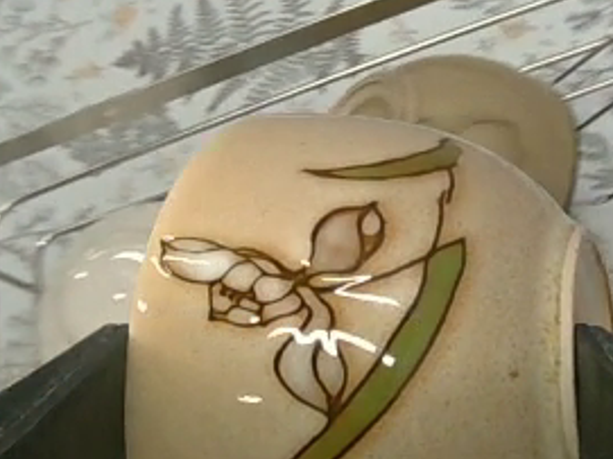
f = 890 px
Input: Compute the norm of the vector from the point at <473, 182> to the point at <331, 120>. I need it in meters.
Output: 0.031 meters
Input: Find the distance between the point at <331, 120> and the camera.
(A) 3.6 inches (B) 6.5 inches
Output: (B) 6.5 inches
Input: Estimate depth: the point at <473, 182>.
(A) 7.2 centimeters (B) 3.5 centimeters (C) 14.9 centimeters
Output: (C) 14.9 centimeters
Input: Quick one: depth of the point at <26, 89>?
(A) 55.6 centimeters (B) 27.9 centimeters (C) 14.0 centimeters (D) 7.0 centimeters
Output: (A) 55.6 centimeters
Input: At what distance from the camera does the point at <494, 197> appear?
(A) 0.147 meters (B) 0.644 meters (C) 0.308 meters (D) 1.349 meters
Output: (A) 0.147 meters
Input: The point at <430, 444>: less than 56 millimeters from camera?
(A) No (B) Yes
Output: (A) No
